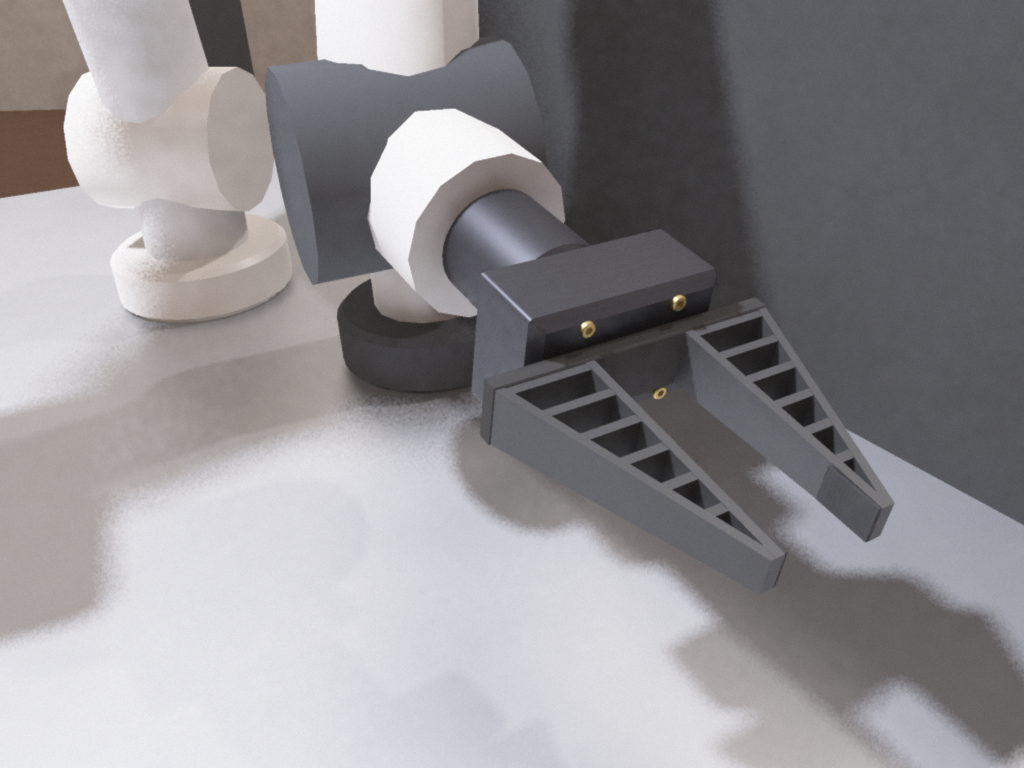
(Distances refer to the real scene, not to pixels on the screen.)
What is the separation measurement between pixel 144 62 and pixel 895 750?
1.743ft

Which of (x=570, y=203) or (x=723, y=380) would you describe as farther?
(x=570, y=203)

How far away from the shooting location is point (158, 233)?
65.2 centimetres

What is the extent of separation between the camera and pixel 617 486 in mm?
256

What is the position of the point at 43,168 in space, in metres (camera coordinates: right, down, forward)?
(-1.693, -0.779, 3.566)

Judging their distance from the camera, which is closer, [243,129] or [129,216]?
[243,129]

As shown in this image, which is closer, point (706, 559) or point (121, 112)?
point (706, 559)

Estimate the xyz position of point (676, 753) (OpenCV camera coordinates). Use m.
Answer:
(0.057, 0.127, 0.339)

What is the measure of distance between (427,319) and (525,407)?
29.9 cm

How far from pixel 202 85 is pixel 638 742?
46.9 cm

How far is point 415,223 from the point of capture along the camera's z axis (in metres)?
0.34

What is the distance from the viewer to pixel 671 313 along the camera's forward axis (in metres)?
0.30

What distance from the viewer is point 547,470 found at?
27.1cm

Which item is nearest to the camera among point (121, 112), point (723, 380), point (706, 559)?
point (706, 559)

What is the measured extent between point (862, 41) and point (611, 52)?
0.579 ft

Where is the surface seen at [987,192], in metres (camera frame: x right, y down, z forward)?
(0.191, -0.077, 0.396)

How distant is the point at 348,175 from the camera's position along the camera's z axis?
0.36 metres

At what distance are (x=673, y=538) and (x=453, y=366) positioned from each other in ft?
1.02

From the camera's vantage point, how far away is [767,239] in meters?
0.51

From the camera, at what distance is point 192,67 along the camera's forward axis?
0.61 m

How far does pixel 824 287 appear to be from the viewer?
1.595 ft

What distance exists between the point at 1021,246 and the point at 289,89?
0.29m

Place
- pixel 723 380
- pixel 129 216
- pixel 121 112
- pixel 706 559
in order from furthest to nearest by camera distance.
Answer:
pixel 129 216 → pixel 121 112 → pixel 723 380 → pixel 706 559
